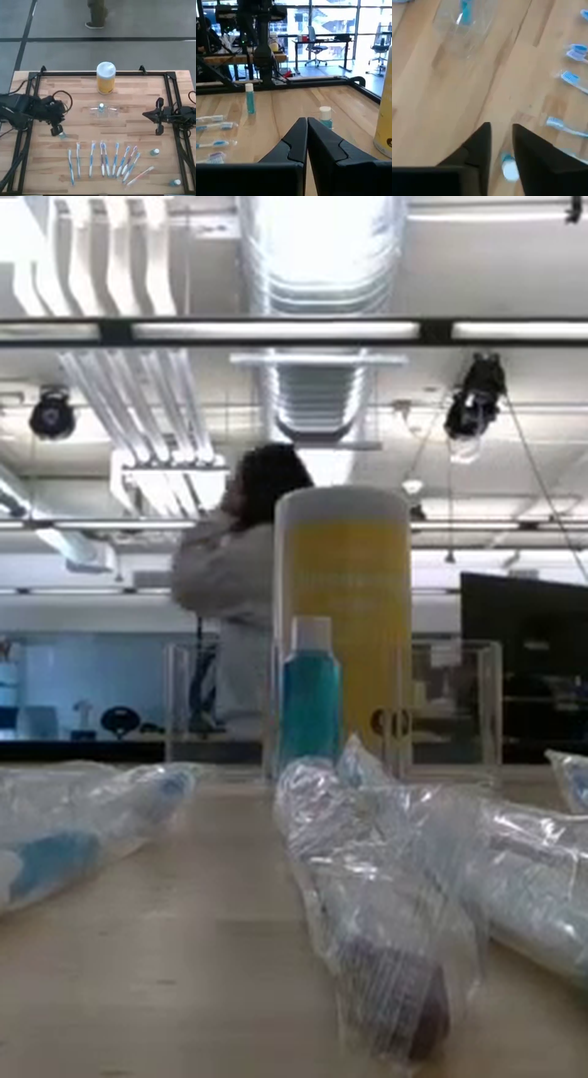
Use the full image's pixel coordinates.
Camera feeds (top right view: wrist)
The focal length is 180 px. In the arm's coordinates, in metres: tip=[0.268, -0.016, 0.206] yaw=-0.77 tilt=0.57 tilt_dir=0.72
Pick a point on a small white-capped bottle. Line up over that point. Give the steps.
Small white-capped bottle: at (509, 169)
Going straight down, the gripper lands at: (485, 136)
Gap right in the image ≈ 0.025 m
Gap up in the image ≈ -0.041 m
Image right, in the arm's axes = (cos(yaw), sin(yaw)) = (cos(-0.77), sin(-0.77)) = (0.718, -0.696)
Image up, in the arm's axes = (-sin(yaw), cos(yaw)) = (0.696, 0.718)
Move = gap right * image right + gap up * image up = 0.025 * (0.718, -0.696) + (-0.041) * (0.696, 0.718) = (-0.011, -0.047) m
Goal = tip + move = (0.268, -0.016) + (-0.011, -0.047) = (0.257, -0.063) m
Distance to move = sqrt((-0.011)^2 + (-0.047)^2) = 0.048 m
Already lined up (within 0.02 m)? 0.048 >= 0.02, so no
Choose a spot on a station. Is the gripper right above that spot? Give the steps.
Station: at (461, 30)
Going straight down, the gripper lands at: (485, 136)
Gap right in the image ≈ -0.047 m
Gap up in the image ≈ 0.201 m
Image right, in the arm's axes = (cos(yaw), sin(yaw)) = (cos(-0.77), sin(-0.77)) = (0.718, -0.696)
Image up, in the arm's axes = (-sin(yaw), cos(yaw)) = (0.696, 0.718)
Move = gap right * image right + gap up * image up = -0.047 * (0.718, -0.696) + 0.201 * (0.696, 0.718) = (0.106, 0.177) m
Goal = tip + move = (0.268, -0.016) + (0.106, 0.177) = (0.374, 0.161) m
Distance to move = sqrt(0.106^2 + 0.177^2) = 0.206 m
Lined up (within 0.02 m)? 0.206 >= 0.02, so no
